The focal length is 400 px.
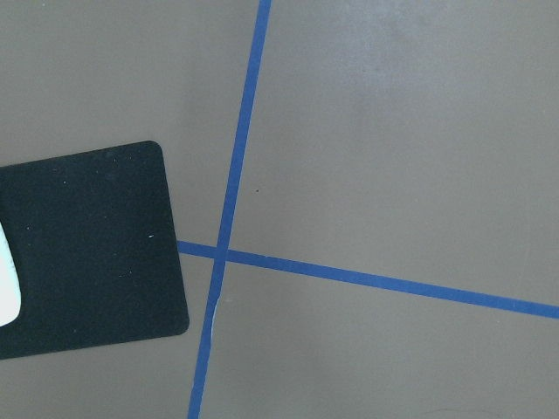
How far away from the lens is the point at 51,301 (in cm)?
34.6

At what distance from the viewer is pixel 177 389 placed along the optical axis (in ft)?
1.122

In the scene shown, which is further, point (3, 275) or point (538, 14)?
point (3, 275)

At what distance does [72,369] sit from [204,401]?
0.387ft

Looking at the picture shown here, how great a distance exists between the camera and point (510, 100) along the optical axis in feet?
1.056

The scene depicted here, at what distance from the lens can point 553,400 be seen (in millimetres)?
325

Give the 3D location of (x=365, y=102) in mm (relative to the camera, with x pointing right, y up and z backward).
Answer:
(70, 86, -329)

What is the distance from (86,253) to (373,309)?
24.6cm

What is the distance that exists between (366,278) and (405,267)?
33mm

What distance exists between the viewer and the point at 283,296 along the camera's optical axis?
336 mm

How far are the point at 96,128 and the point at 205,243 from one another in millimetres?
135

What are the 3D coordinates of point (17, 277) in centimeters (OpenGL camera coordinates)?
(-22.7, -6.0, -34.8)

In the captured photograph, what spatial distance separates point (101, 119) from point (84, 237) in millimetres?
102

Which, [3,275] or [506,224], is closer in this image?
[506,224]

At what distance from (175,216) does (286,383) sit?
0.168m

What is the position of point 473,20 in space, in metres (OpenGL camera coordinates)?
(0.156, 0.151, -0.323)

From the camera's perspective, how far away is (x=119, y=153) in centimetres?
34.1

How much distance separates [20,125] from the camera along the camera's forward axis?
0.346 metres

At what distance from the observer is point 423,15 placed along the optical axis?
32.5 cm

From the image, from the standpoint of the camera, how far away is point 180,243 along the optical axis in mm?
340
